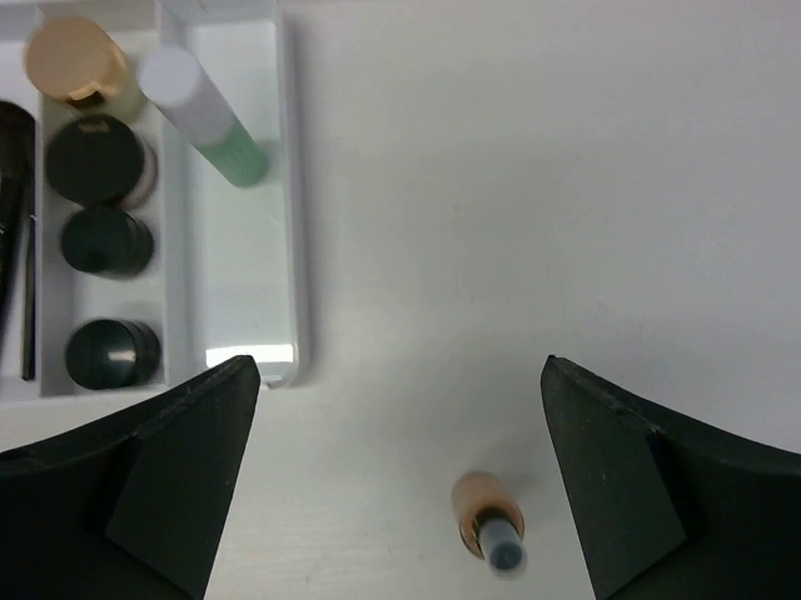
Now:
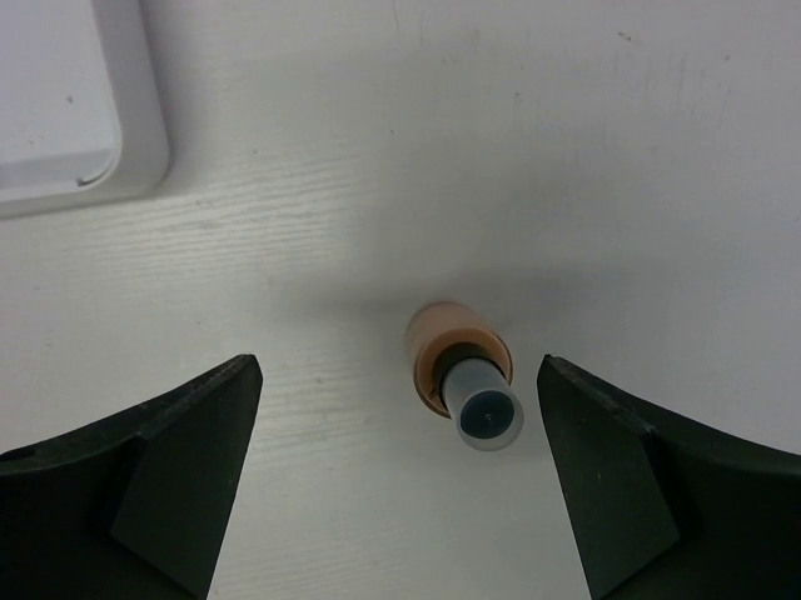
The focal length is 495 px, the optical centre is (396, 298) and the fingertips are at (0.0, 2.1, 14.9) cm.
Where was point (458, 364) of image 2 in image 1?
[489, 520]
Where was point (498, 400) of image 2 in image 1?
[514, 548]
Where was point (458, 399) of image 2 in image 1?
[489, 544]
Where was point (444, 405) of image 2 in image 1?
[480, 548]
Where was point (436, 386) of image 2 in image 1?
[474, 534]
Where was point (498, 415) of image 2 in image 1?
[514, 557]
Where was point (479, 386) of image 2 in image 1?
[503, 537]
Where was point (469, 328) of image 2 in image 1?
[499, 497]
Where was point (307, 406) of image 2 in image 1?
[378, 542]
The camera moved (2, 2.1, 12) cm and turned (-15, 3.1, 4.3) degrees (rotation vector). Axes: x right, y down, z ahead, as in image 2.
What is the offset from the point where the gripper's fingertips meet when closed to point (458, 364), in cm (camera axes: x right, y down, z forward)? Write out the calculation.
In image 1: (489, 520)
Lens distortion: small
With the camera's turn undone = (489, 520) rotated by (15, -3.1, -4.3) degrees = (466, 371)
Parallax in x = 466 − 458 = 8 px, too small to triangulate
Depth by eye ≈ 15.7 cm
Right of the camera = (x − centre x) × depth / focal length = (458 − 396) × 15.7 / 495 = 2.0 cm
Down from the camera = (y − centre y) × depth / focal length = (364 − 298) × 15.7 / 495 = 2.1 cm
Offset = (right, down, depth) − fingertips = (2.0, 2.1, 15.7) − (0.0, 2.1, 14.9) = (2.0, 0.0, 0.8) cm
Would closing now pinch that exact spot? maybe
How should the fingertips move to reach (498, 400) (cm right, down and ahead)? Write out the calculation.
In image 1: (514, 548)
Lens distortion: small
With the camera's turn undone = (514, 548) rotated by (15, -3.1, -4.3) degrees = (489, 392)
Parallax in x = 489 − 498 = -9 px, too small to triangulate
Depth by eye ≈ 13.5 cm
Right of the camera = (x − centre x) × depth / focal length = (498 − 396) × 13.5 / 495 = 2.8 cm
Down from the camera = (y − centre y) × depth / focal length = (400 − 298) × 13.5 / 495 = 2.8 cm
Offset = (right, down, depth) − fingertips = (2.8, 2.8, 13.5) − (0.0, 2.1, 14.9) = (2.8, 0.7, -1.4) cm
Would closing now pinch that exact spot? maybe
